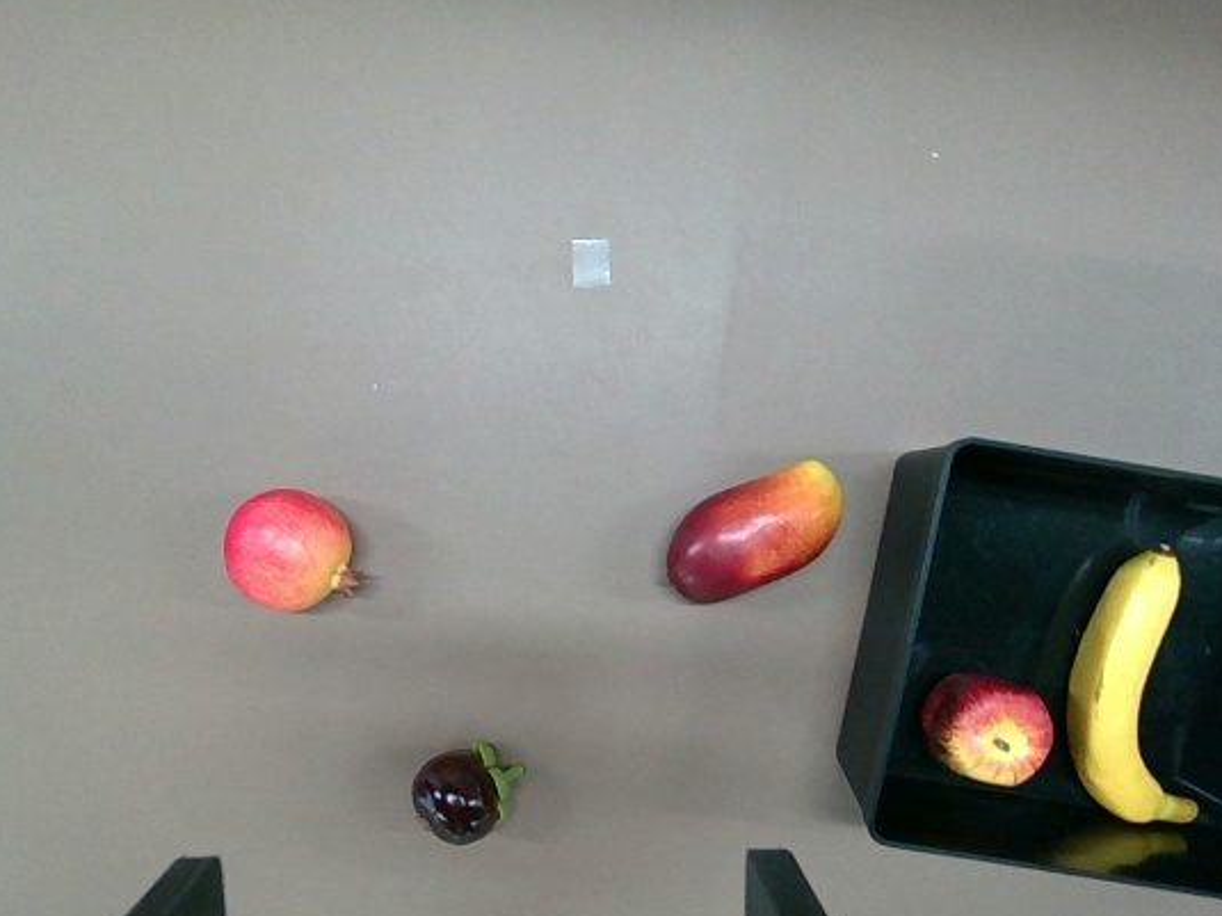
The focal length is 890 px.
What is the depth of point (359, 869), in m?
0.628
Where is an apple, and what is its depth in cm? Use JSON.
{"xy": [987, 725], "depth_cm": 54.3}
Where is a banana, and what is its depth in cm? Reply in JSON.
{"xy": [1115, 654], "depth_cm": 56.3}
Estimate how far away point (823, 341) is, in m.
0.576
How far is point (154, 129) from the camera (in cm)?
57.1
